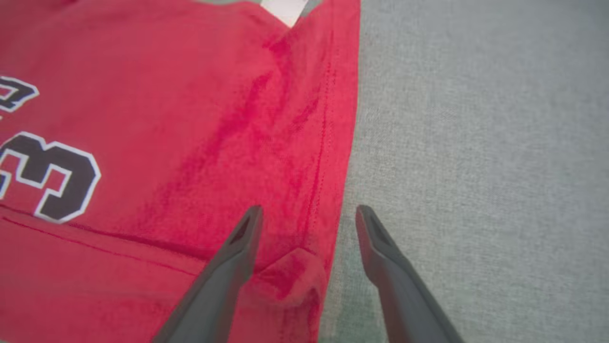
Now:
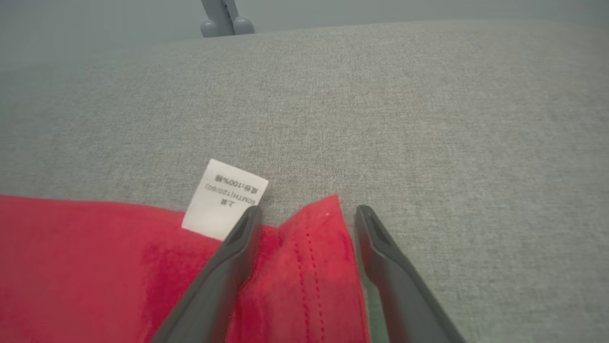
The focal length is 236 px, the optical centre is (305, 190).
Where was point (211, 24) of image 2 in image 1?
out of view
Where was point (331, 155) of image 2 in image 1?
[370, 92]
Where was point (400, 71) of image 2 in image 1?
[443, 31]
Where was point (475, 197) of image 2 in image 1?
[470, 148]
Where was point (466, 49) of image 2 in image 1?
[506, 26]
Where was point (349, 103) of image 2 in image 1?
[393, 50]
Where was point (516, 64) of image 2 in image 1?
[542, 51]
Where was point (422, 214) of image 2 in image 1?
[429, 151]
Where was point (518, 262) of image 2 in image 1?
[485, 197]
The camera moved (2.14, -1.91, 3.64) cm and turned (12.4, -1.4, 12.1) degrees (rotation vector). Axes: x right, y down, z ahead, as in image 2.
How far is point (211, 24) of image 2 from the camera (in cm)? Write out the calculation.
Match in image 1: out of view, so can't triangulate
Depth: about 47.1 cm
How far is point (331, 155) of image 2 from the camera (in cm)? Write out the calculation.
Match in image 1: (370, 92)
Lens distortion: small
With the camera's turn undone = (370, 92) rotated by (-12.4, 1.4, -12.1) degrees = (356, 136)
Shift in x = 356 - 331 = 25 px
Pixels from centre = 356 - 305 = 51 px
Depth = (focal length * move right - pixels from centre * move ahead) / shift = (236 * 2.14 - 51 * 3.64) / 25 = (505.04 - 185.64) / 25 = 319.4 / 25 = 12.8 cm
